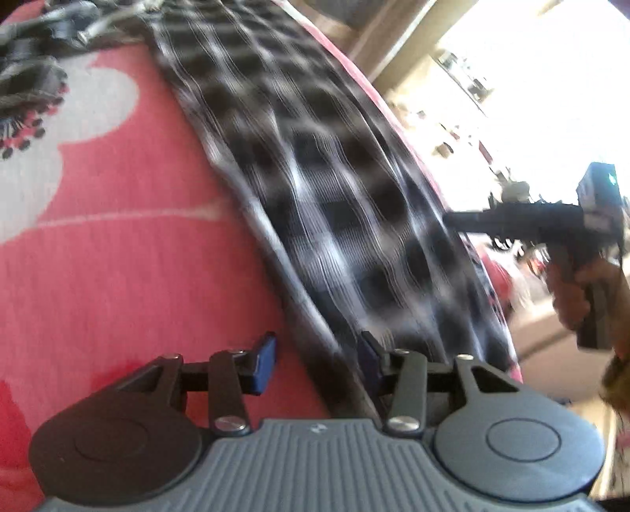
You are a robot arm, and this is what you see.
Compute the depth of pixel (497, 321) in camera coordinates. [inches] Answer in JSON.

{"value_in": 10.0}

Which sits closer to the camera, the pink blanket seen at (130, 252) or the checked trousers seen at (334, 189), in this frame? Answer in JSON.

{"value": "pink blanket"}

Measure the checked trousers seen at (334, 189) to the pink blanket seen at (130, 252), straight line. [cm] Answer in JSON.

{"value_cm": 14.6}

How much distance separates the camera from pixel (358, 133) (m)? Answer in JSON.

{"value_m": 0.259}

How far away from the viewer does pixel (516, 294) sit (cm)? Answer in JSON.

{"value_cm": 113.6}

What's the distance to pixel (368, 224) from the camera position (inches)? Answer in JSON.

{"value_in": 8.4}

